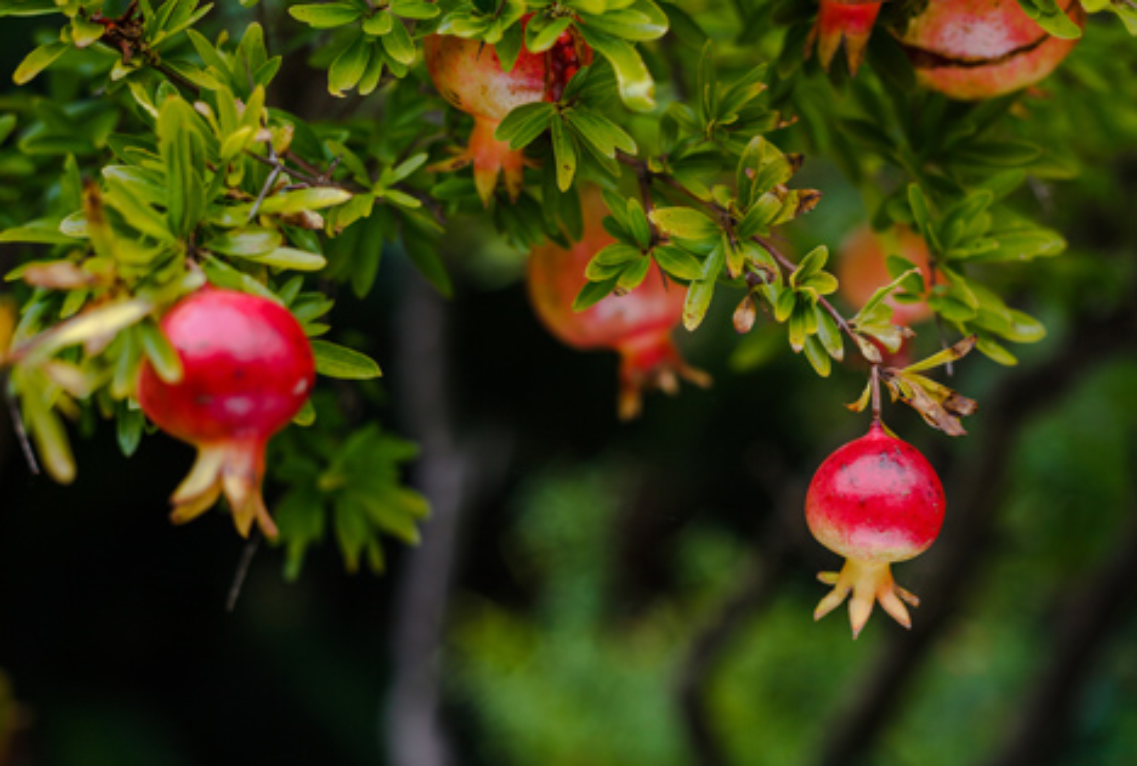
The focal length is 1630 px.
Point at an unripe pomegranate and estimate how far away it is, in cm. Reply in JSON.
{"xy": [229, 397], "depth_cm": 43.9}
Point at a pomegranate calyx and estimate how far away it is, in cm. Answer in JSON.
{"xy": [866, 594], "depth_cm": 50.3}
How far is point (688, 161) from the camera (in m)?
0.564
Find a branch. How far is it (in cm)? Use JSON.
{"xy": [725, 215], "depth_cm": 53.4}
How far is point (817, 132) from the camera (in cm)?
63.4
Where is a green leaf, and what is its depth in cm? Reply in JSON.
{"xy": [180, 166], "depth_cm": 47.6}
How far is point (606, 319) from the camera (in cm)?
63.7
